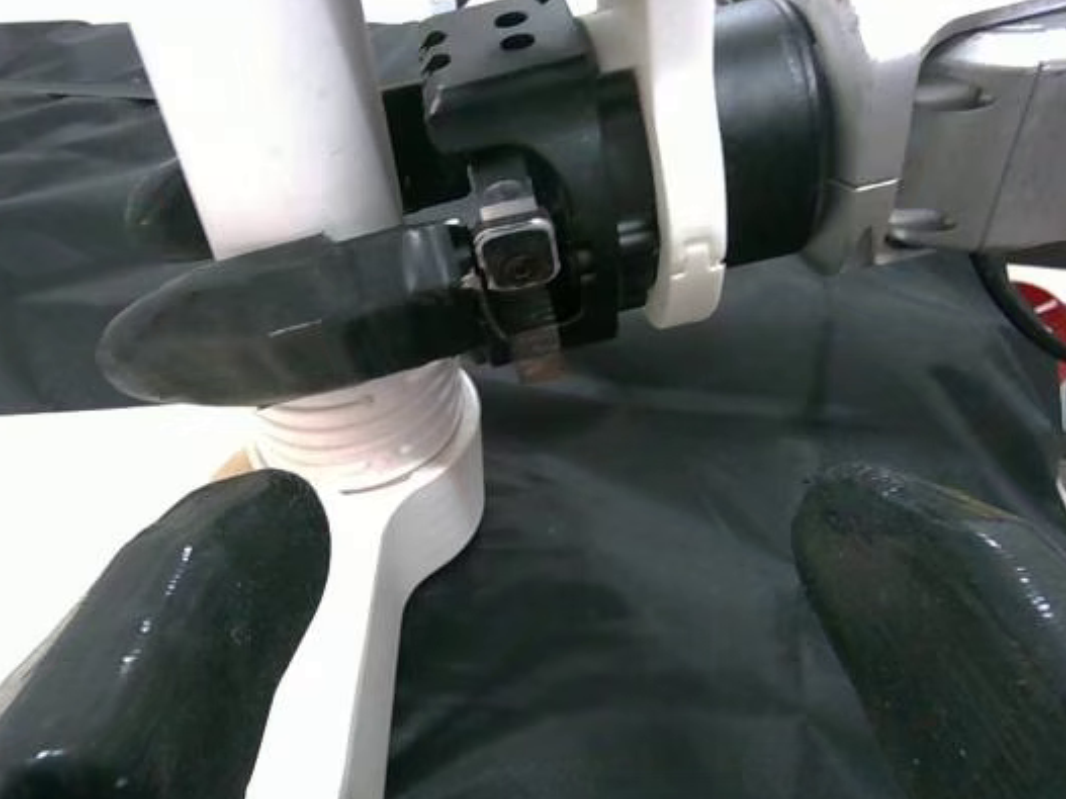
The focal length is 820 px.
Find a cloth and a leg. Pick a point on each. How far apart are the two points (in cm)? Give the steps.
Cloth: at (648, 650), depth: about 21.8 cm
Leg: at (274, 104), depth: about 13.4 cm
Offset across the image: about 13.4 cm
Depth offset = 21.8 - 13.4 = 8.4 cm
Total distance = sqrt(offset across the image^2 + depth offset^2) = sqrt(13.4^2 + 8.4^2) = 15.8 cm
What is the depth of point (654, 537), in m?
0.24
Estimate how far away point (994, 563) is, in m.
0.07
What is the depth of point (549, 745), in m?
0.20
